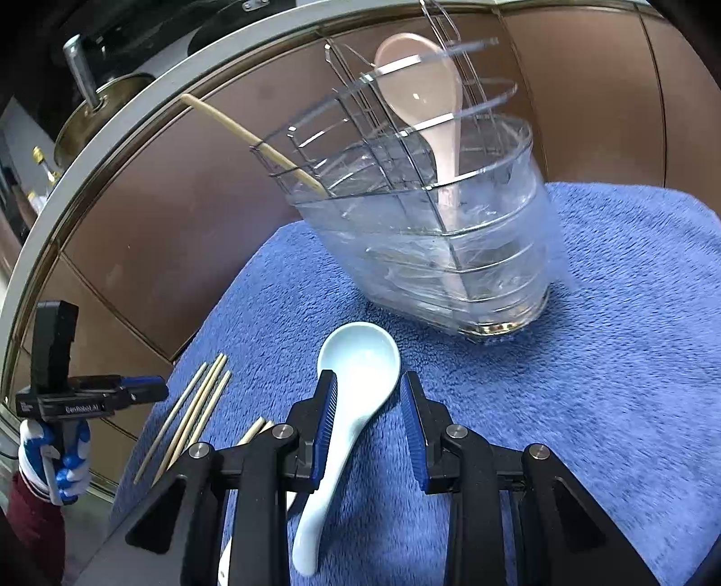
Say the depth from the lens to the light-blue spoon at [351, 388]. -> 17.1 cm from the camera.
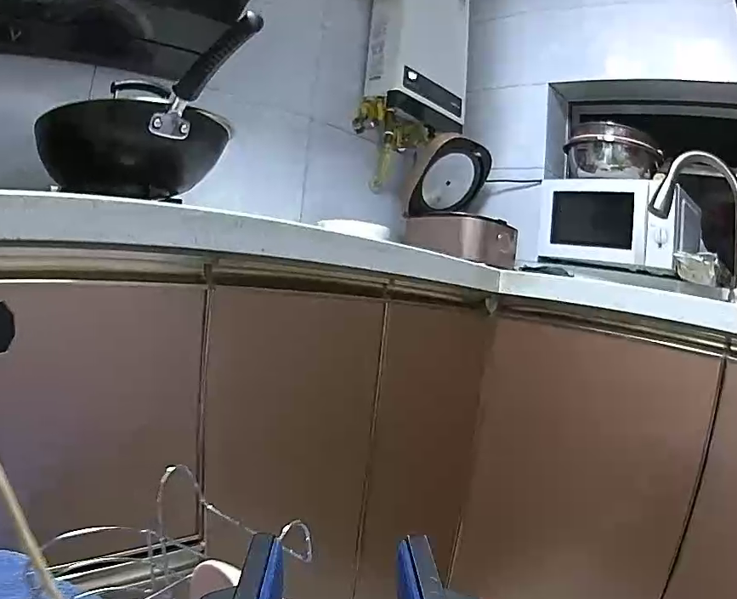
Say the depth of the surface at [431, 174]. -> 150.4 cm from the camera.
